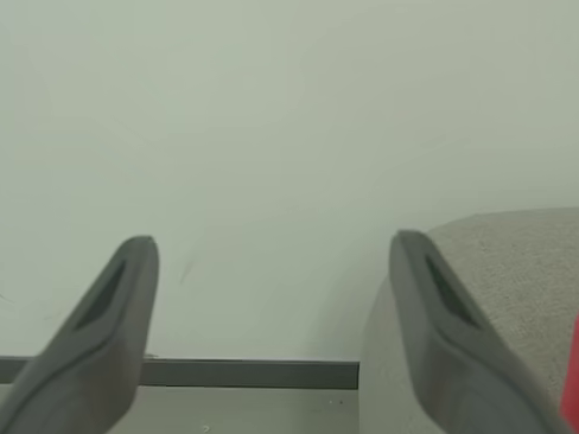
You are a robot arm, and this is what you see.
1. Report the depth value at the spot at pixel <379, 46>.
53.5 cm
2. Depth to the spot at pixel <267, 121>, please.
57.4 cm
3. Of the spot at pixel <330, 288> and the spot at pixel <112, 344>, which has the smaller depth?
the spot at pixel <112, 344>
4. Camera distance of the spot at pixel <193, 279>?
67.4 cm
